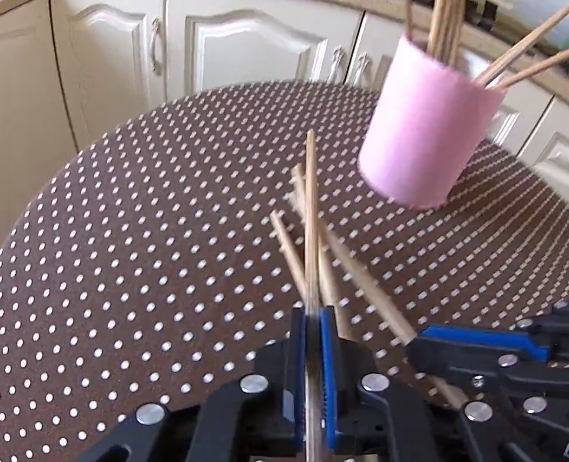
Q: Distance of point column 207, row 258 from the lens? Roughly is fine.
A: Seen from the camera, point column 207, row 258 lies at a depth of 17 cm.
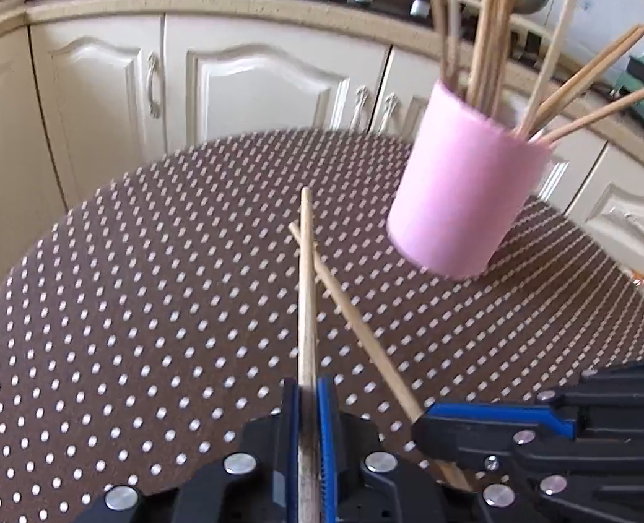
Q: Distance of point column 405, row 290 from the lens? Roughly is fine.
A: Seen from the camera, point column 405, row 290 lies at a depth of 21 cm.
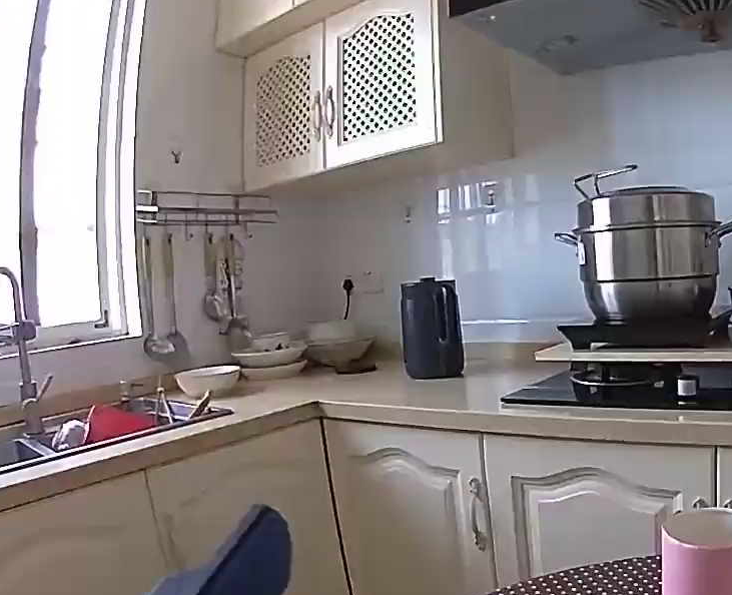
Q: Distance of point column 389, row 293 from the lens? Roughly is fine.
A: Seen from the camera, point column 389, row 293 lies at a depth of 178 cm.
